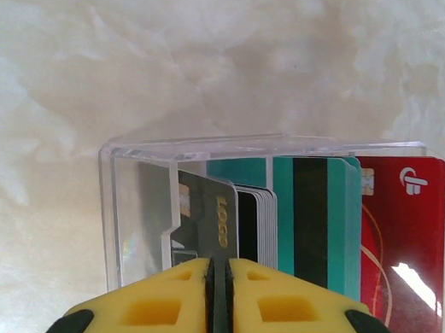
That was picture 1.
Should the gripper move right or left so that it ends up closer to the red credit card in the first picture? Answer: right
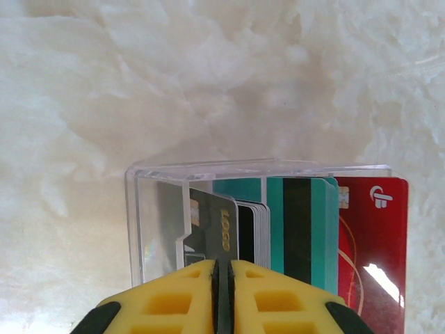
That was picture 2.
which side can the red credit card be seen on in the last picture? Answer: right
